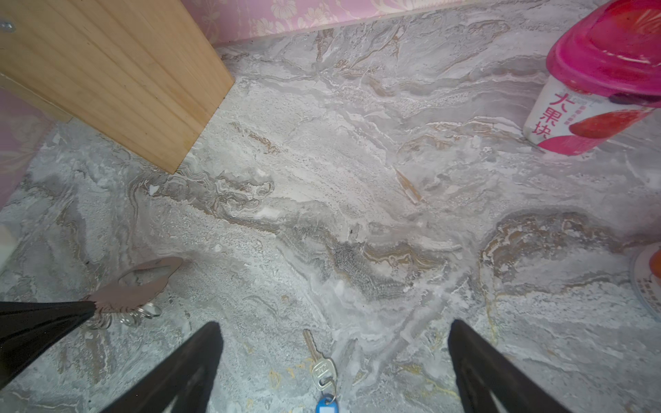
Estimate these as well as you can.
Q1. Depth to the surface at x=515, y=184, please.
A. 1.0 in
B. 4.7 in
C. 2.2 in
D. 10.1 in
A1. D. 10.1 in

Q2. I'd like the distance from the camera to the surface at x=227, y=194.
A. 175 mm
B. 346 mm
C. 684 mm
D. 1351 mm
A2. B. 346 mm

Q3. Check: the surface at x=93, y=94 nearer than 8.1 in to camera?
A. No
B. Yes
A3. A. No

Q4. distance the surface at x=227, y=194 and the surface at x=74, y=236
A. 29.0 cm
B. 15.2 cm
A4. A. 29.0 cm

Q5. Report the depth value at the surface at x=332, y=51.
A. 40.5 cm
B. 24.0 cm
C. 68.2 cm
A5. A. 40.5 cm

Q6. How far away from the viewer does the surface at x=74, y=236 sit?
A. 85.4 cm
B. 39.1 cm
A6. B. 39.1 cm

